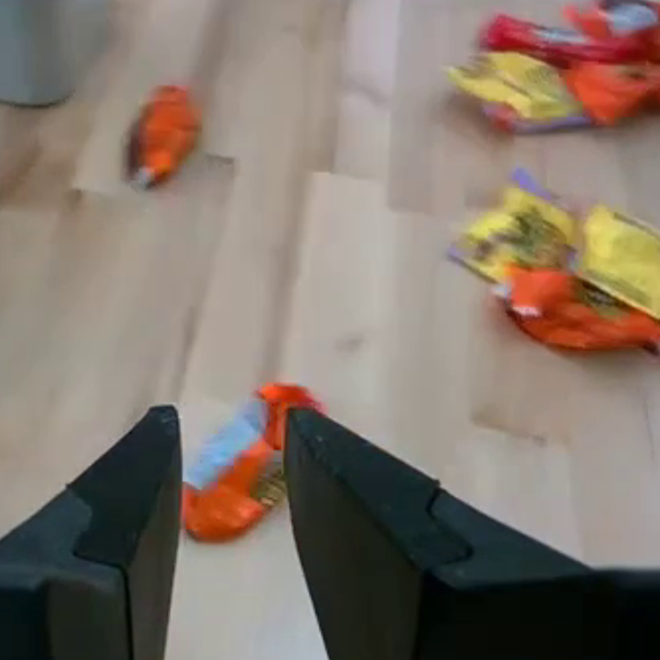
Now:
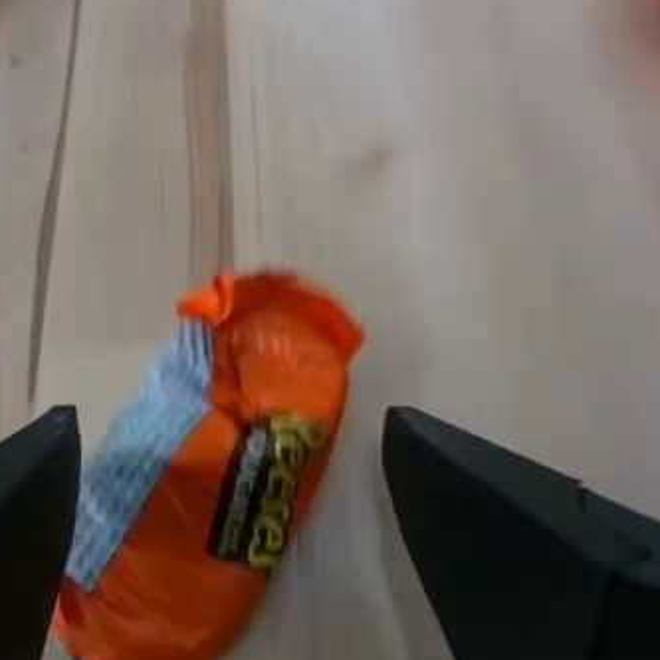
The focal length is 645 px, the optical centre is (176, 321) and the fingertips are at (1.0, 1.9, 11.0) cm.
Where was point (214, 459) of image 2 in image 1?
[261, 456]
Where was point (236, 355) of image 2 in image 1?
[276, 419]
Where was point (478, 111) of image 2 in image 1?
[407, 333]
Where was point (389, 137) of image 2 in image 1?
[365, 334]
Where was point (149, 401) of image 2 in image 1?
[236, 427]
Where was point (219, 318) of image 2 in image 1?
[273, 400]
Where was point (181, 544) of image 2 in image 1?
[238, 486]
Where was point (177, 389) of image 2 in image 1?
[248, 425]
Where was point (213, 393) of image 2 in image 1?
[264, 432]
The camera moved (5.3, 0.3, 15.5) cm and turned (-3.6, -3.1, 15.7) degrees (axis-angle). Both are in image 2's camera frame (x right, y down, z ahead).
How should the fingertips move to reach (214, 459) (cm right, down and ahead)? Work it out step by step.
Same point in image 1: (261, 456)
Lens distortion: small
Without the rotation = (261, 456) rotated by (3.6, 3.1, -15.7) degrees = (323, 383)
Parallax in x = 323 - 214 = 109 px
Pixels from centre = 323 - 176 = 147 px
Depth = (focal length · move right - pixels from centre · move ahead) / parallax = (645 · 5.3 - 147 · 15.5) / 109 = (3418.5 - 2278.5) / 109 = 1140 / 109 = 10.5 cm
Right of the camera = (x - centre x) · depth / focal length = (214 - 176) · 10.5 / 645 = 0.6 cm
Down from the camera = (y - centre y) · depth / focal length = (459 - 321) · 10.5 / 645 = 2.2 cm
Offset = (right, down, depth) - fingertips = (0.6, 2.2, 10.5) - (1.0, 1.9, 11.0) = (-0.4, 0.3, -0.5) cm
Between the fingers? yes
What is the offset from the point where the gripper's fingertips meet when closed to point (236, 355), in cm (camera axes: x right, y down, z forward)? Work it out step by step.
Same point in image 1: (276, 419)
Lens distortion: small
Without the rotation = (276, 419) rotated by (3.6, 3.1, -15.7) degrees = (328, 344)
Parallax in x = 328 - 236 = 92 px
Pixels from centre = 328 - 176 = 152 px
Depth = (focal length · move right - pixels from centre · move ahead) / parallax = (645 · 5.3 - 152 · 15.5) / 92 = (3418.5 - 2356) / 92 = 1062.5 / 92 = 11.5 cm
Right of the camera = (x - centre x) · depth / focal length = (236 - 176) · 11.5 / 645 = 1.1 cm
Down from the camera = (y - centre y) · depth / focal length = (355 - 321) · 11.5 / 645 = 0.6 cm
Offset = (right, down, depth) - fingertips = (1.1, 0.6, 11.5) - (1.0, 1.9, 11.0) = (0.1, -1.3, 0.5) cm
Between the fingers? maybe
